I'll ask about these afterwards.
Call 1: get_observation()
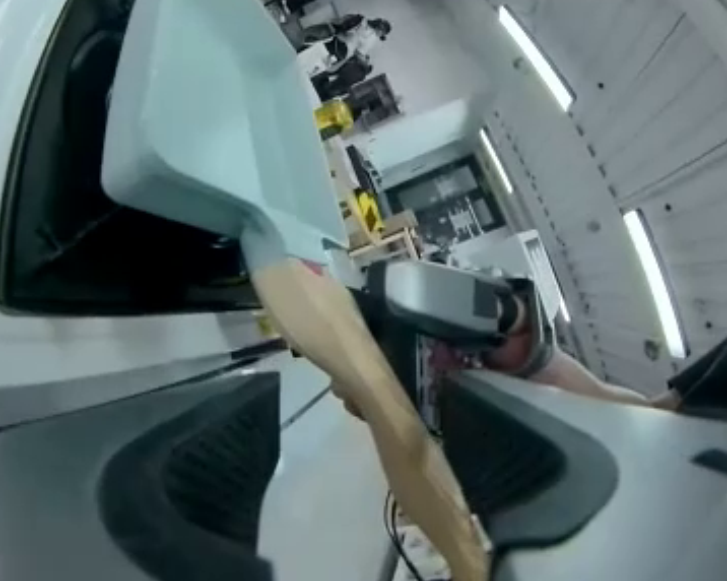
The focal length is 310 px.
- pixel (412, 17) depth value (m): 3.43
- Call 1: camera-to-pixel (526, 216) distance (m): 4.52
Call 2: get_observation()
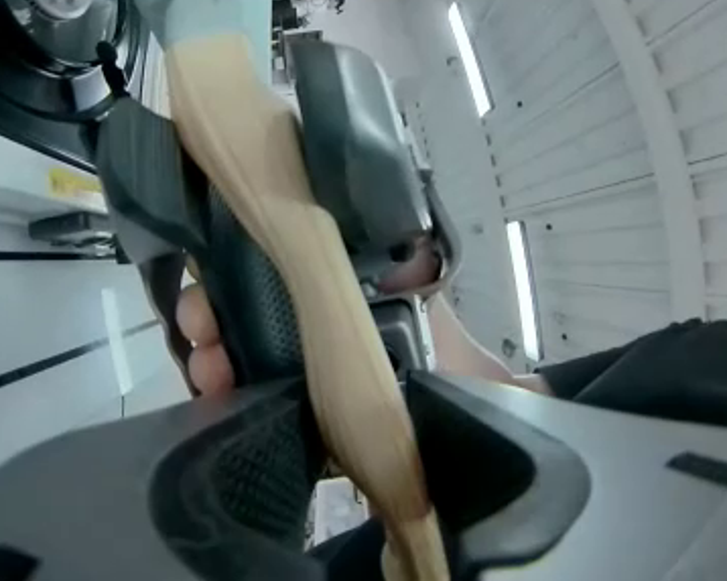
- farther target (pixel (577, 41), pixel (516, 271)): pixel (516, 271)
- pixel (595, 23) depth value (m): 1.24
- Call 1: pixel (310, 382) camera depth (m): 0.40
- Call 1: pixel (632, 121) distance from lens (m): 1.73
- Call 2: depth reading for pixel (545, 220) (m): 2.49
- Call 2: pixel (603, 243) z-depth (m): 1.91
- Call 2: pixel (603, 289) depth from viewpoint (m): 2.01
